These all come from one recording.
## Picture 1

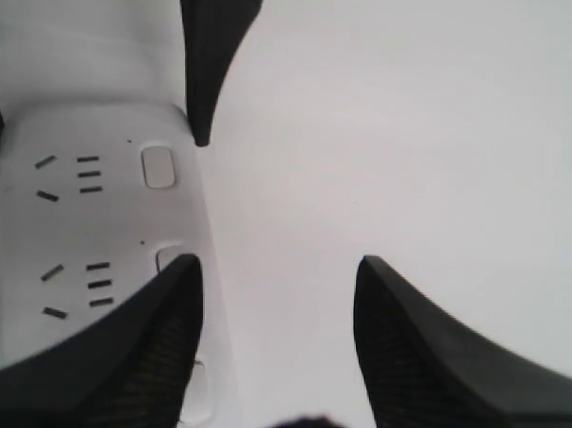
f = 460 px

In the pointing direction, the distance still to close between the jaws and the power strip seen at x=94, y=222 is 4.9 centimetres.
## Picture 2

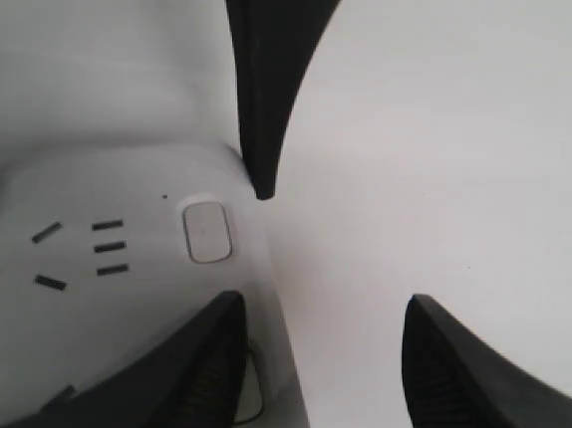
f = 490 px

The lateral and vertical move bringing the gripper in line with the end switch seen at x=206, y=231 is 3.1 centimetres to the left and 2.5 centimetres up.
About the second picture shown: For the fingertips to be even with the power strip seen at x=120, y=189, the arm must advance 2.1 centimetres.
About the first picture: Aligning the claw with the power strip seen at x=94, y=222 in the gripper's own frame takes 6.4 centimetres to the left and 0.3 centimetres up.
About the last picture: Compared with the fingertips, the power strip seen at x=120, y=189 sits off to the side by 5.2 centimetres to the left.
